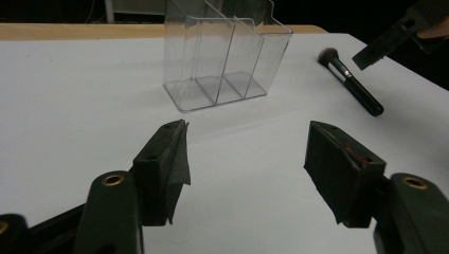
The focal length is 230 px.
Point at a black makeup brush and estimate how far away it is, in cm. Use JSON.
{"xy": [327, 56], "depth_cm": 40.1}
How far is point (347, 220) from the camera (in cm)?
7.4
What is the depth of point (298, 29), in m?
0.610
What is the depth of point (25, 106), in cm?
20.5
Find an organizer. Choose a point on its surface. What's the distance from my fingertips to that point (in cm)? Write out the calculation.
Where the fingertips would meet: at (245, 140), depth ≈ 11.2 cm
Organizer: at (227, 39), depth ≈ 20.8 cm
Ahead = object depth - fingertip depth = 20.8 - 11.2 = 9.6 cm
Right of the fingertips ≈ -0.8 cm
Down from the fingertips ≈ -8.6 cm
Distance = √(ahead² + right² + down²) = √(9.6² + (-0.8)² + (-8.6)²) = 12.9 cm
